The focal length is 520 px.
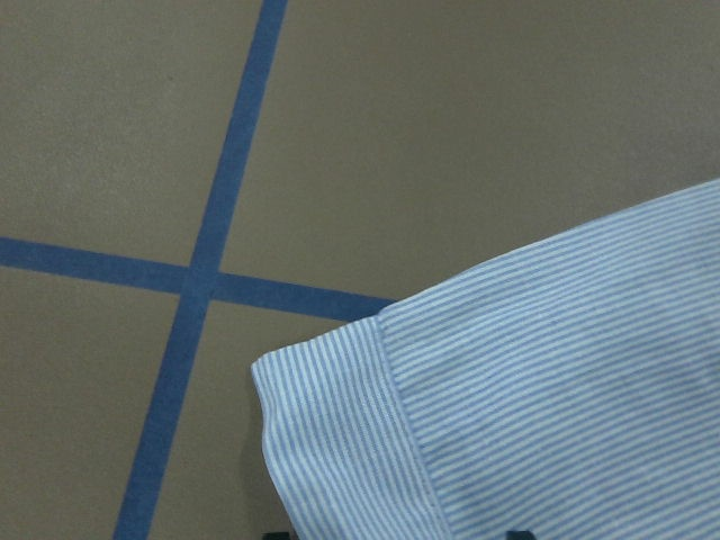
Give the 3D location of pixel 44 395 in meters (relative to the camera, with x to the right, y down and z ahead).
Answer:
(-0.099, 0.038, 0.163)

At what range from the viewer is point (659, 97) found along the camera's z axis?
0.208 m

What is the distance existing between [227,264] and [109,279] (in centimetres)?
3.9

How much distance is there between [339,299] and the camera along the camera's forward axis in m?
0.176

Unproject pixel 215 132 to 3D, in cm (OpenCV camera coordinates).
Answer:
(-5.4, -5.2, 19.5)

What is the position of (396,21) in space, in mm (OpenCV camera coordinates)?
(15, -103, 214)

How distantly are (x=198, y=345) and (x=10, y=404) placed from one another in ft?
0.194

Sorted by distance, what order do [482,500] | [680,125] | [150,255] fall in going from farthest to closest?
[680,125] → [150,255] → [482,500]

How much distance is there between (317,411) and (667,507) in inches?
4.26

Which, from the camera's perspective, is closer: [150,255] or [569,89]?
[150,255]

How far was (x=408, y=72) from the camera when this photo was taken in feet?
0.679

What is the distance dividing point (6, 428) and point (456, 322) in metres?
0.144

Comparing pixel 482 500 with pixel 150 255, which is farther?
pixel 150 255

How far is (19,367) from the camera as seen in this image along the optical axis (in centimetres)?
16.5

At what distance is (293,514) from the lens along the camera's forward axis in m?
0.152

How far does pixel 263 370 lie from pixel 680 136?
18.0cm

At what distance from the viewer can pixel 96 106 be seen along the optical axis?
19.6 cm

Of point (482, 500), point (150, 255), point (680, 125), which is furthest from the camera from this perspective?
point (680, 125)

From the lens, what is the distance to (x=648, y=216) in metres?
0.190

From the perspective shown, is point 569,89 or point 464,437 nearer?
point 464,437

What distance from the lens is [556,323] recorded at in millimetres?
174

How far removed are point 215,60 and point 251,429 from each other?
14.0 centimetres

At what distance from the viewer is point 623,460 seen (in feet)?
0.521
